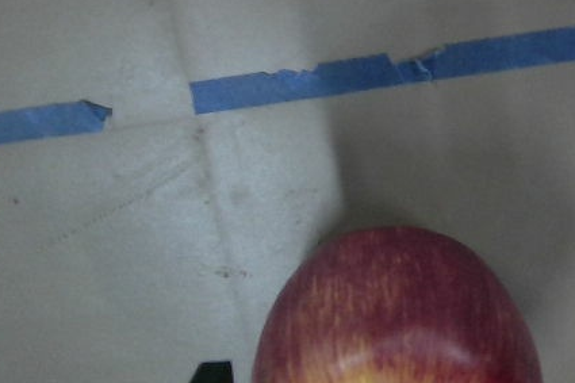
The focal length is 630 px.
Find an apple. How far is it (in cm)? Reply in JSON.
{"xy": [397, 355], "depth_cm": 13.9}
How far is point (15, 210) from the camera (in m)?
0.200
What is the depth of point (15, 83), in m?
0.186
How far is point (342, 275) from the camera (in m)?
0.160
